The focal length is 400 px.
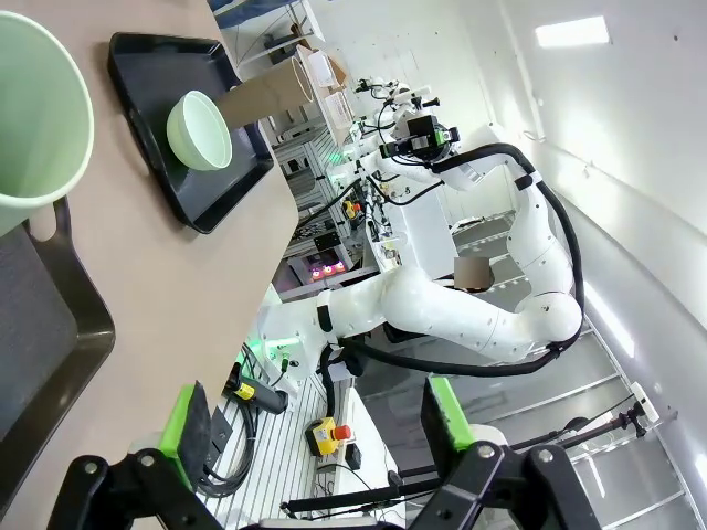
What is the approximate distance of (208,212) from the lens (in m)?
0.515

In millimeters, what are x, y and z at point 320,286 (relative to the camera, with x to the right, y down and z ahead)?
(-223, 111, 2823)

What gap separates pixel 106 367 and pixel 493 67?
14.356 ft

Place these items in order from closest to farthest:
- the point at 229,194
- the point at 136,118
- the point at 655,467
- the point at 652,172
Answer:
the point at 136,118 → the point at 229,194 → the point at 652,172 → the point at 655,467

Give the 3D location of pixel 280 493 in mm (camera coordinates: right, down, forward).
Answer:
(-147, 452, 722)

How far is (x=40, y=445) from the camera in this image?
0.590 ft

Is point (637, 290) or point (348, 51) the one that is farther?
point (348, 51)

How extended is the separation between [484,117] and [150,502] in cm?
461.5

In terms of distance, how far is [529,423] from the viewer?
3107 mm

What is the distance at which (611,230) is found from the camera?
100.84 inches

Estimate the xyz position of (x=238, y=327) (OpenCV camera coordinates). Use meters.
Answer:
(-0.156, 0.077, 0.529)

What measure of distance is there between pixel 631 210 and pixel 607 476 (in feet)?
6.394

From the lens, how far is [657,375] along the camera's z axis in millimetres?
2281

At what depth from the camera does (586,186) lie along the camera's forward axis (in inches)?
108.24

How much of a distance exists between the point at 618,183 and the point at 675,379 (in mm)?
1419

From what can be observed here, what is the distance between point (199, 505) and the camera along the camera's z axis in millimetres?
76

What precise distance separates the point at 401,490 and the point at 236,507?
0.279m

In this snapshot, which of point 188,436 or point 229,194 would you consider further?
point 229,194

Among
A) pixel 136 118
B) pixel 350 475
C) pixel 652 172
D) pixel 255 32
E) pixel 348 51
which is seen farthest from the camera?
pixel 348 51

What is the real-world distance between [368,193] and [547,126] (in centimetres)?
187.5

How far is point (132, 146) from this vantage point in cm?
39.8

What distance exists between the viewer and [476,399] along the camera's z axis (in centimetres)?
353.5

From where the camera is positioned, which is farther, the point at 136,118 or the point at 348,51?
the point at 348,51
